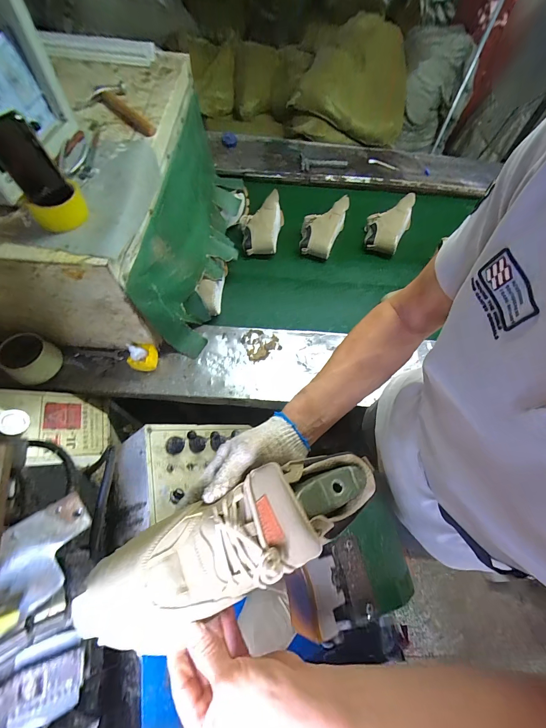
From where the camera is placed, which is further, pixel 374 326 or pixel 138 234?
pixel 138 234

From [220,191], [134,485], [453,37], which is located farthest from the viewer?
[453,37]

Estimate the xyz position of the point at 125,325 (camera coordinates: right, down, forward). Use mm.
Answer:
(-365, -94, 742)

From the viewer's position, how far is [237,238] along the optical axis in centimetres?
111.3

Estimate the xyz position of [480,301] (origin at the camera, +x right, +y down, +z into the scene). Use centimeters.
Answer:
(18.5, -5.5, 26.8)

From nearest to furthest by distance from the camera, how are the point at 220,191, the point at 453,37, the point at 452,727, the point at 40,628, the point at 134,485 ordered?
the point at 452,727, the point at 40,628, the point at 134,485, the point at 220,191, the point at 453,37

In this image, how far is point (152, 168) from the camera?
747 mm

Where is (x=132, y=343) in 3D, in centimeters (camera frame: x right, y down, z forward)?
(-38.2, -5.6, 81.7)

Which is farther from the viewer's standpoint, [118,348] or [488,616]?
[488,616]

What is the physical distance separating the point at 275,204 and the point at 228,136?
46.8cm

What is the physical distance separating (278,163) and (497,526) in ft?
4.50

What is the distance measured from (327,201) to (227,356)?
2.715 feet

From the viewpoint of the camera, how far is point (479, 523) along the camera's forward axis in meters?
0.32

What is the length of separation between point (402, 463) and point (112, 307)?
667 millimetres

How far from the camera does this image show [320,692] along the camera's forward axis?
0.25m

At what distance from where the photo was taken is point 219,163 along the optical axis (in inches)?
50.16

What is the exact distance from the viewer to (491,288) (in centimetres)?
25.7

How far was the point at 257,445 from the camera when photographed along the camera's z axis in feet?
1.15

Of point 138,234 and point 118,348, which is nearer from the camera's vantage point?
point 138,234

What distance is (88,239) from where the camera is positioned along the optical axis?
0.60 m

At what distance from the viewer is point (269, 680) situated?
9.70 inches

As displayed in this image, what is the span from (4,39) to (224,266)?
24.62 inches

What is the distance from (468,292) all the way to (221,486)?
0.32 meters
